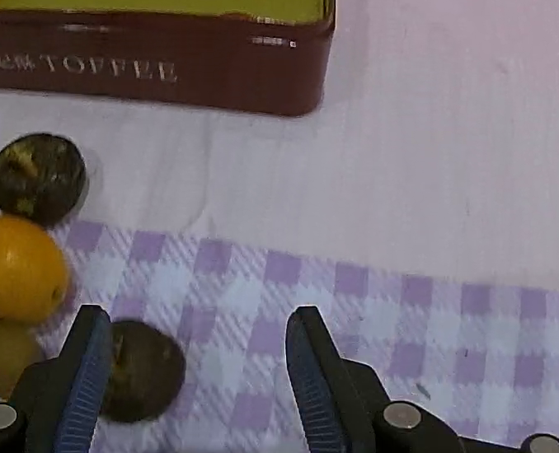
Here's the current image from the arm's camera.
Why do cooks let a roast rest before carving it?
So it keeps more of its juices

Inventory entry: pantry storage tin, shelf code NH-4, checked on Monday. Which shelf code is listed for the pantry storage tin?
NH-4

From where this photo was taken, how far away is the bigger orange fruit @ (13, 267)? No need to be exact.
146 millimeters

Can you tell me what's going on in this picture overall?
A gripper with two dark fingers is poised over a checked purple and white cloth. Some round, fruit-like items in dark brown, orange and tan sit on the left, and part of a brown container with lettering shows at the top. The rest of the surface is pale and mostly empty.

What depth would a depth sensor at the camera report for the dark brown fruit @ (38, 179)? No need to be exact.
169 millimeters

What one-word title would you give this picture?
Gathering

Distance from camera: which is greater, the point at (513, 216) or the point at (182, 329)?
the point at (513, 216)

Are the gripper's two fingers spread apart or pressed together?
The two fingers are spread apart with a gap between them.

